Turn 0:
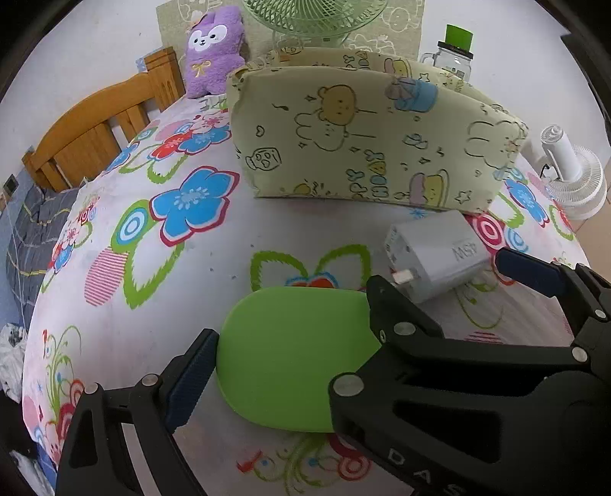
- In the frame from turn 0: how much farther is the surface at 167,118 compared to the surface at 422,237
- 185 mm.
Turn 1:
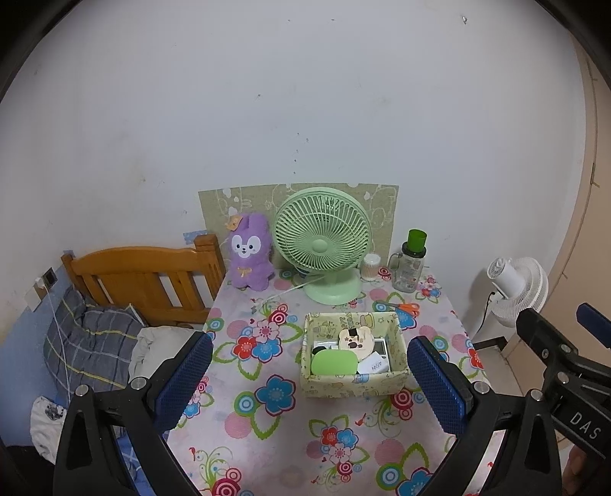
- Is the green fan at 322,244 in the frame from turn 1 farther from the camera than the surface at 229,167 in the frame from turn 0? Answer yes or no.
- Yes.
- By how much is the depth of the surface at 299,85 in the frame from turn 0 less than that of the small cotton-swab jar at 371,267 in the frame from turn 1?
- 595 mm.
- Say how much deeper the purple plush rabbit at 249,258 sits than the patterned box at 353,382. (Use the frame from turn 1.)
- 285 mm.
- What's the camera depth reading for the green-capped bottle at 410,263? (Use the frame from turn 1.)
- 605 mm.
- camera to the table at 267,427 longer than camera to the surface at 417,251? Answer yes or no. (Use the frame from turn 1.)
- No.
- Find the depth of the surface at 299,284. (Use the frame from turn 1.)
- 712 mm.
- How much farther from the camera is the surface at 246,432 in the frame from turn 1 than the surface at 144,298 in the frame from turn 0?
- 222 mm.
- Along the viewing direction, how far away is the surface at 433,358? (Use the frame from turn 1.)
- 85 mm.
